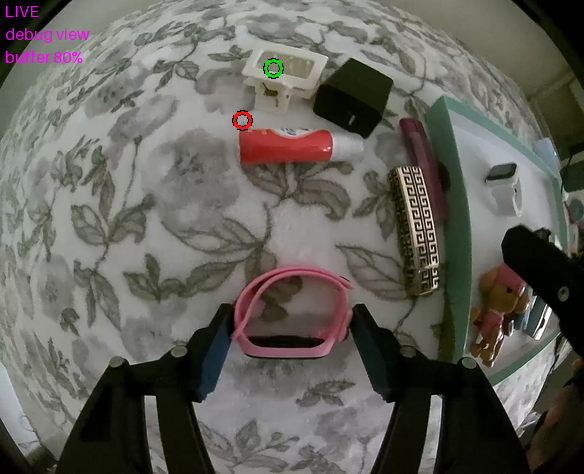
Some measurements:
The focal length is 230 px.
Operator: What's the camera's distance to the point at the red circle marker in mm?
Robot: It's about 130 mm away.
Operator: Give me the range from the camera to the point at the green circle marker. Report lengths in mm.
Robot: Close to 112 mm.
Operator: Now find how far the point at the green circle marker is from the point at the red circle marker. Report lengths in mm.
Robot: That's roughly 44 mm.
